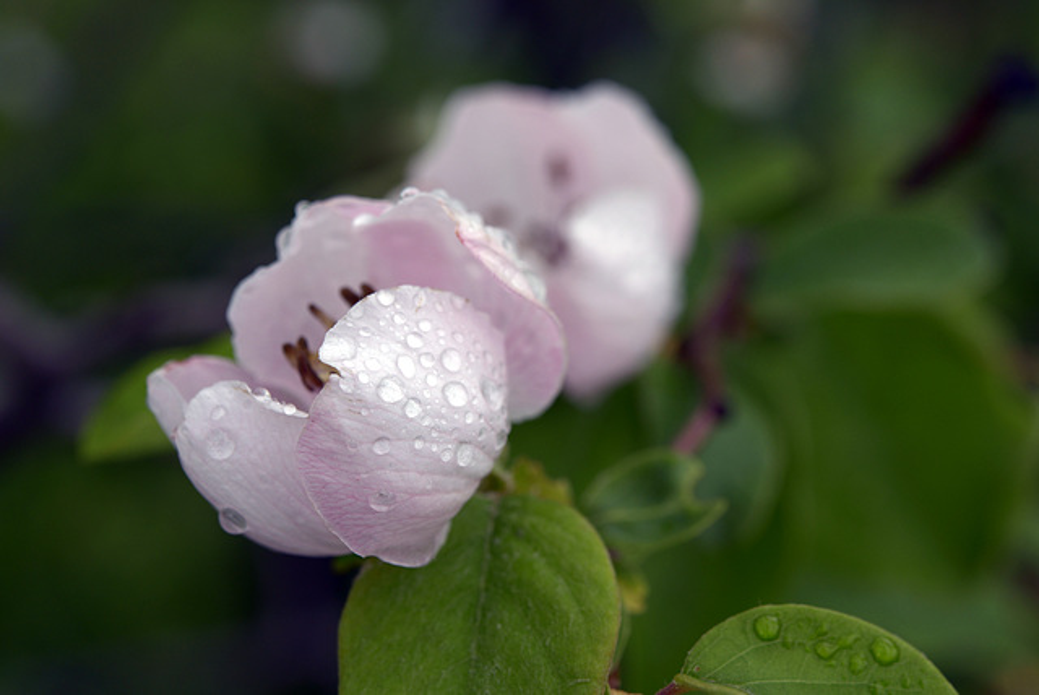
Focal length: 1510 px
Of the two, the flower center at (309, 356) and the brown stem at (710, 348), the one nearest the camera is the flower center.
From where the picture was taken, pixel (819, 351) is about 24.0 cm away.
The image puts the green leaf at (874, 262) at a depth of 22.8 cm.
Between pixel (836, 423) and the curved petal at (405, 419), the object deeper in the scene is pixel (836, 423).
The curved petal at (405, 419) and the green leaf at (874, 262) are 11.5 cm apart.
